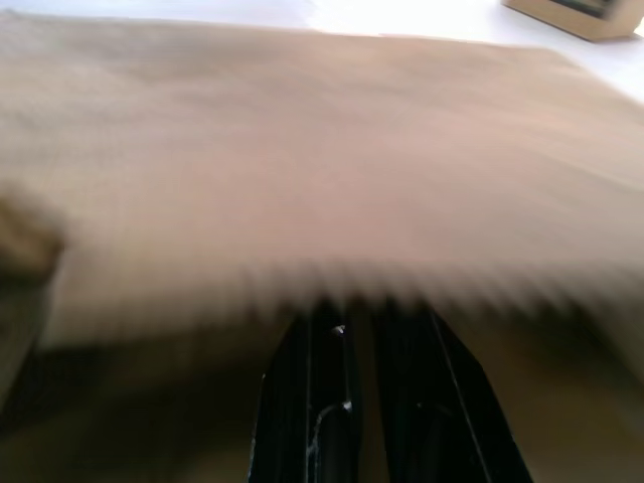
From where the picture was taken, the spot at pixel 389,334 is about 2.8 in away.
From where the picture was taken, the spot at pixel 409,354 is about 2.7 in away.
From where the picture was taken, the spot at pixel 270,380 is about 2.7 in away.
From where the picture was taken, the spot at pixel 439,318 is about 2.9 in away.
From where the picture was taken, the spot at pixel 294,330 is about 2.9 in away.
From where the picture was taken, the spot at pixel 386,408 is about 2.6 in away.
